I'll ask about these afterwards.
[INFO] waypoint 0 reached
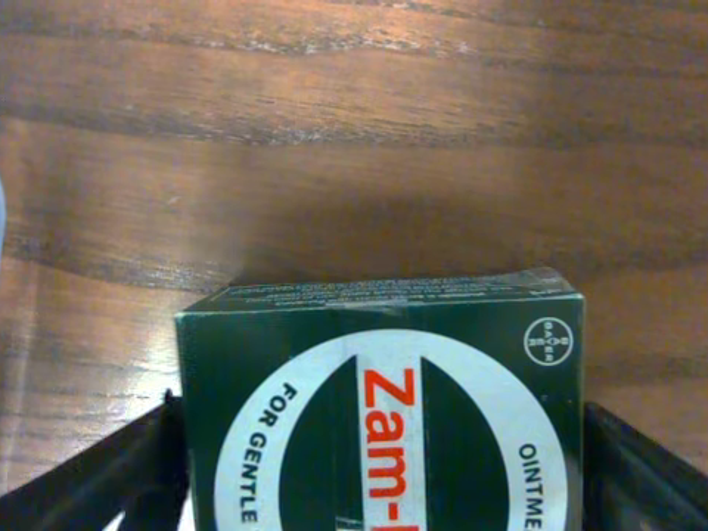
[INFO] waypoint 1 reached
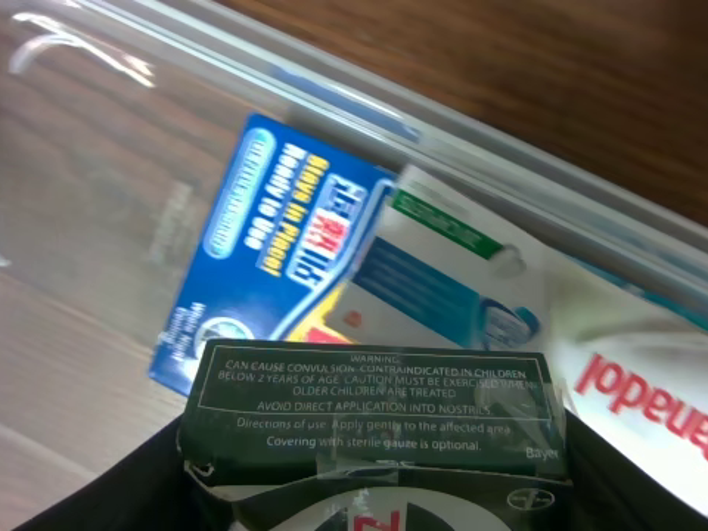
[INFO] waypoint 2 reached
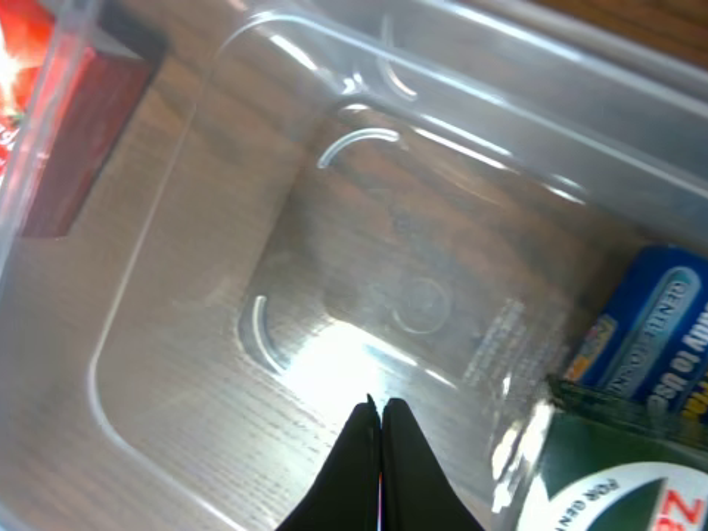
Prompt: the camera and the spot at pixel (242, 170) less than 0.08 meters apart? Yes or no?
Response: no

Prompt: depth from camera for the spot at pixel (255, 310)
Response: 0.194 meters

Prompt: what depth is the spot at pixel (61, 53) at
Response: 0.170 meters

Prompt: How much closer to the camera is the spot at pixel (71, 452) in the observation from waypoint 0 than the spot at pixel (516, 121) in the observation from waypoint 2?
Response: 0.058 meters

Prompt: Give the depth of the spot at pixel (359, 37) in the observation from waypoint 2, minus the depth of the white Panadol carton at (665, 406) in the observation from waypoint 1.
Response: 0.057 meters

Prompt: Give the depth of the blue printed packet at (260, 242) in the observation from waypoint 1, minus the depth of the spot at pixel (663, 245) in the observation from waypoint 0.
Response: 0.059 meters

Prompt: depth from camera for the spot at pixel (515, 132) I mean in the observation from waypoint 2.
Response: 0.161 meters

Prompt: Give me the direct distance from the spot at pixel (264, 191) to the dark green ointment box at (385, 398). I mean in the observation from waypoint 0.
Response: 0.048 meters

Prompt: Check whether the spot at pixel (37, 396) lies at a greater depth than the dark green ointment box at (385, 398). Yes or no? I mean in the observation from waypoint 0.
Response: yes

